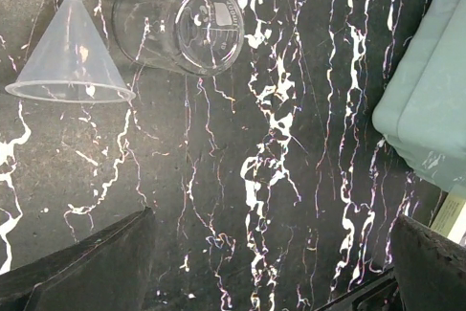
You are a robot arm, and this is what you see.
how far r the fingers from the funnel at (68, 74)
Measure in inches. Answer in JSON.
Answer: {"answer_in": 6.6}
